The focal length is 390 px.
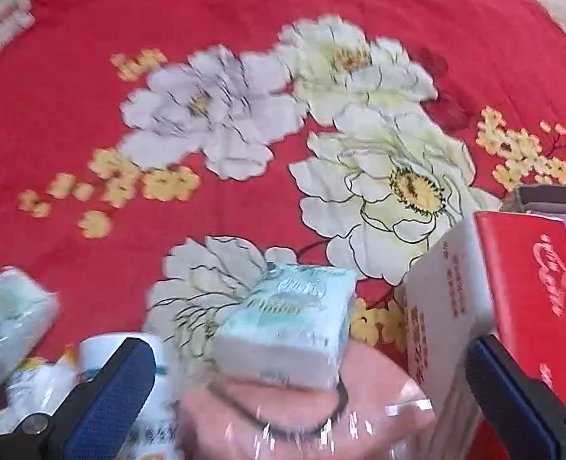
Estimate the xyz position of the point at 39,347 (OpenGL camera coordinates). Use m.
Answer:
(-0.158, -0.074, -0.204)

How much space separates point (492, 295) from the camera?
139mm

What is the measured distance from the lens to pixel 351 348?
0.16m

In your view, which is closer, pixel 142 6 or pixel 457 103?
pixel 457 103

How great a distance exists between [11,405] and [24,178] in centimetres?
19.0

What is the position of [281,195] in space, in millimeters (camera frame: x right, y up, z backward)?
(-1, 23, -259)

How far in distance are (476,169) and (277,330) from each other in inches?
8.66

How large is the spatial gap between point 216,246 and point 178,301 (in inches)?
1.67

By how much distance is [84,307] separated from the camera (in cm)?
22.0

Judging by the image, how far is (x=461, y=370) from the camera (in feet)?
0.47

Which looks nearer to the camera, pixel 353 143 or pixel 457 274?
pixel 457 274

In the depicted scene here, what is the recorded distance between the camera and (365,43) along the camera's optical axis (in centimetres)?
35.4

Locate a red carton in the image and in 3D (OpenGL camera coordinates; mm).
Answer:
[512,325], at (92, -39, -132)

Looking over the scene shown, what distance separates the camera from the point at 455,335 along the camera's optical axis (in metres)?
0.15

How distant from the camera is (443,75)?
0.34 m

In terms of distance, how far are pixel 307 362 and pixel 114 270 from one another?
0.488 feet

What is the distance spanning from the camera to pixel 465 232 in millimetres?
157

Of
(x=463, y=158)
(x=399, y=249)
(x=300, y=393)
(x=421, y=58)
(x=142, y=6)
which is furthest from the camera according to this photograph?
(x=142, y=6)
